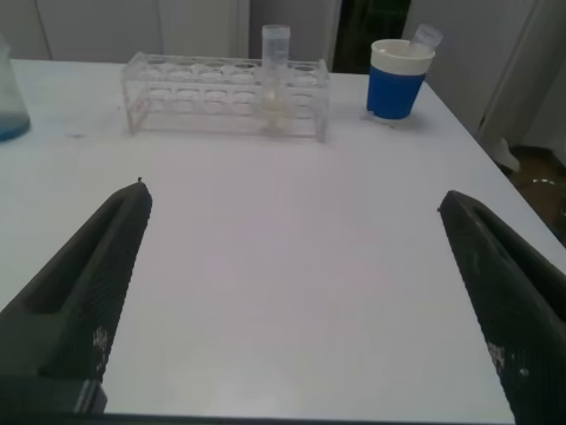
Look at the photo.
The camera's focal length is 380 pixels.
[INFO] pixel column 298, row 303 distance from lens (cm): 28
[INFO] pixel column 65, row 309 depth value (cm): 7
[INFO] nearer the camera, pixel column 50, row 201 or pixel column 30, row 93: pixel column 50, row 201
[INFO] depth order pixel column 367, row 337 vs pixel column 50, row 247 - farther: pixel column 50, row 247
